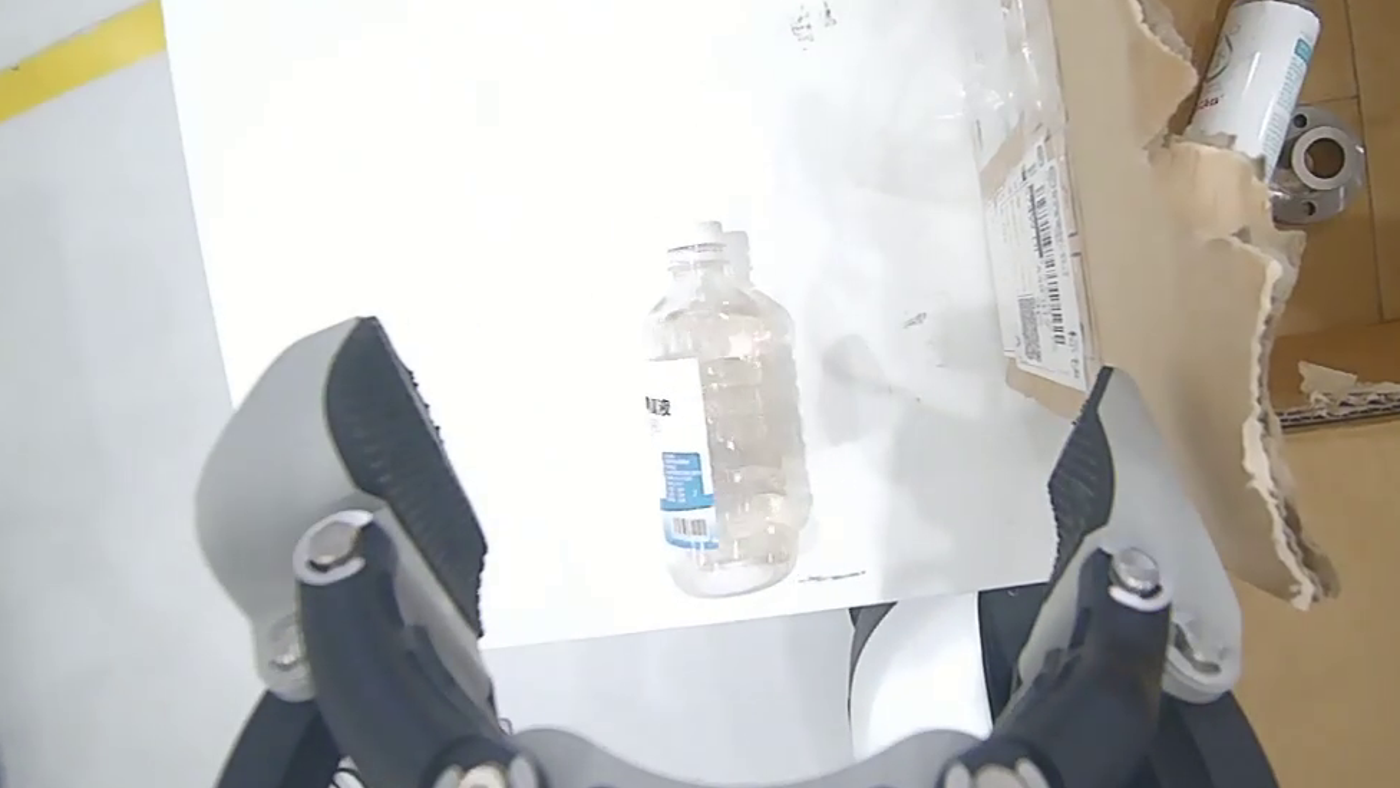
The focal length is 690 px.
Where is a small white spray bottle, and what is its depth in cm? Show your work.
Pixel: (1268, 35)
Endpoints: (1224, 23), (1312, 52)
Size in the image = √((1312 - 1224)² + (52 - 23)²) = 93 px
Real size ≈ 3.8 cm
Distance = focal length × real size / size in the image = 690 × 3.8 / 93 = 28.2 cm
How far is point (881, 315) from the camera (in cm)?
36.8
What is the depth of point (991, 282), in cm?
35.7
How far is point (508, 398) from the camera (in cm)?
40.7
